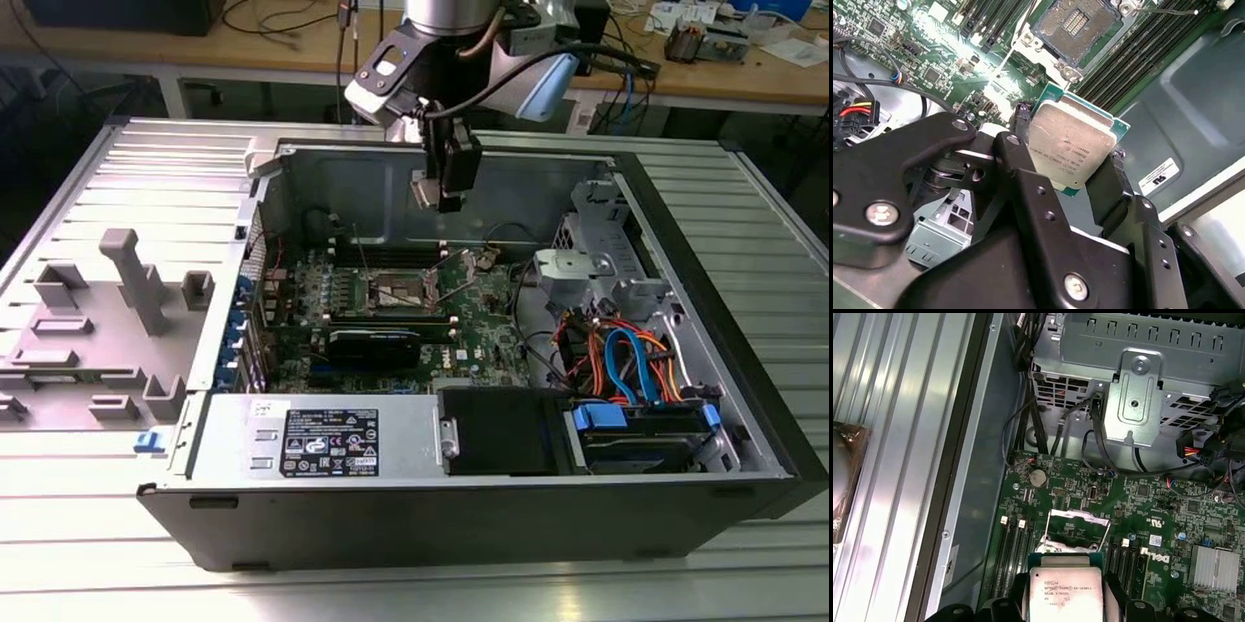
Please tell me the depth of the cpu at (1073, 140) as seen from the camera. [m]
0.145m.
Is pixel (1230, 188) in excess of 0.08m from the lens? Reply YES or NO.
YES.
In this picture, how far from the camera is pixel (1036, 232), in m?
0.072m.
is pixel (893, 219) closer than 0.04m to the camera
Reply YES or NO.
NO.
